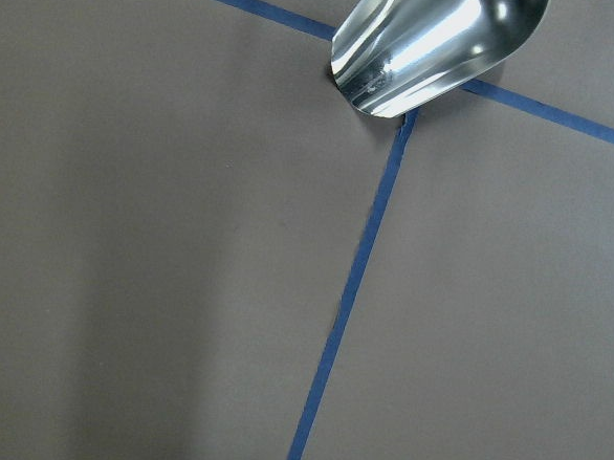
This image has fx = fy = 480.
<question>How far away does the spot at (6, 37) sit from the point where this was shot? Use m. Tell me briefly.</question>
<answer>Relative to the camera, the spot at (6, 37) sits at a depth of 0.330 m.</answer>
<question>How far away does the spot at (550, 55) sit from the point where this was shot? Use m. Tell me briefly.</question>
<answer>Relative to the camera, the spot at (550, 55) sits at a depth of 0.345 m.</answer>
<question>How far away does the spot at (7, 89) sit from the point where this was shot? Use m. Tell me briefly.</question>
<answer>Relative to the camera, the spot at (7, 89) sits at a depth of 0.333 m.</answer>
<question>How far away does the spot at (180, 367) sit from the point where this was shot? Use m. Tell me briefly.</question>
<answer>Relative to the camera, the spot at (180, 367) sits at a depth of 0.355 m.</answer>
